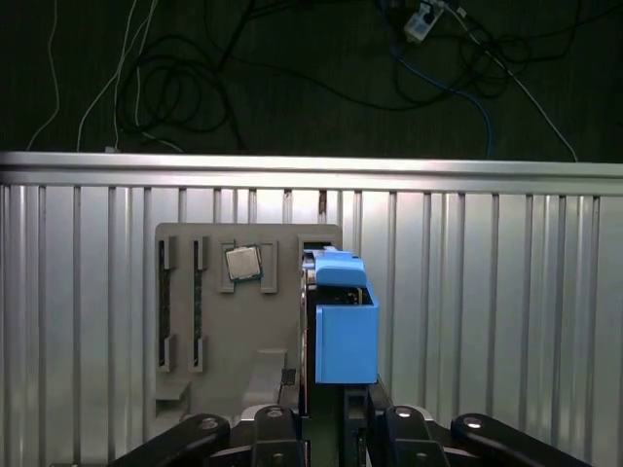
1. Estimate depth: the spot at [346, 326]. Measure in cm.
11.7 centimetres
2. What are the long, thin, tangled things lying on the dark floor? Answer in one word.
Cables
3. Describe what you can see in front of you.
I see a gripper with a blue part at its tip over a grey plastic fixture holding a small silver square, on a ribbed metal surface with loose cables on the dark floor beyond.
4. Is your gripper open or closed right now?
It looks closed, or nearly so, with its fingers brought together around something near the blue part.
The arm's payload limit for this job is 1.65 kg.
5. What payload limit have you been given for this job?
1.65 kg
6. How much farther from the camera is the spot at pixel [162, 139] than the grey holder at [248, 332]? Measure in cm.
84.5 centimetres
